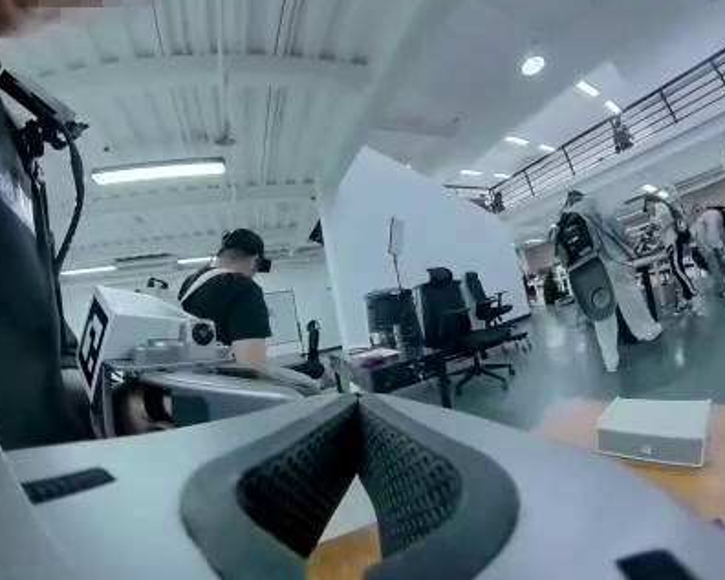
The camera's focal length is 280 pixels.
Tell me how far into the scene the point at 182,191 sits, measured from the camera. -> about 2.78 m
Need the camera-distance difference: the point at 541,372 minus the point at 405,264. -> about -1.40 m
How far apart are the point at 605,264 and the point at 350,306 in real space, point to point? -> about 2.55 m
